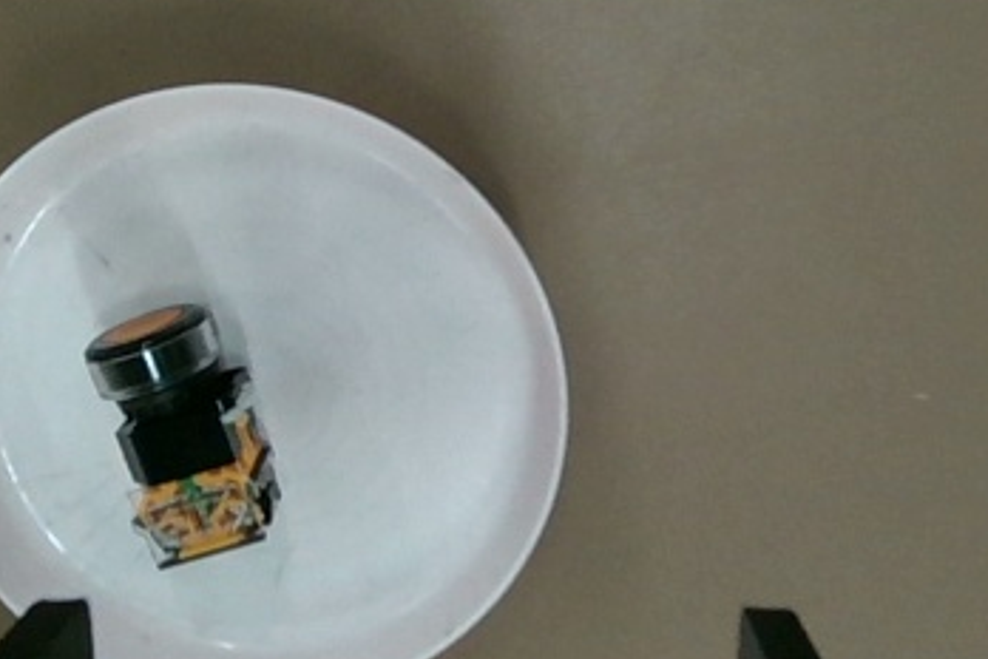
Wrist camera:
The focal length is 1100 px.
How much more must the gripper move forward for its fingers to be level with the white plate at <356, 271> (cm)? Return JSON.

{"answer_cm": 15.8}

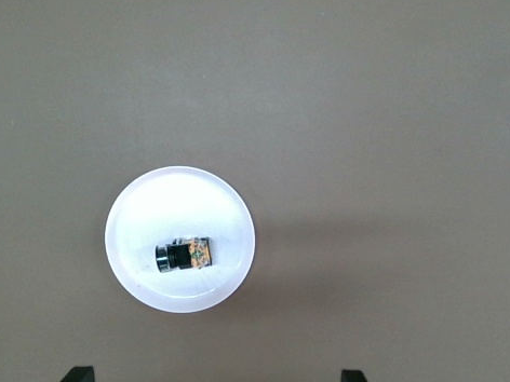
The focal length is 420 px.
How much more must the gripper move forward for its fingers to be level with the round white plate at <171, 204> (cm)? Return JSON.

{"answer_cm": 36.8}

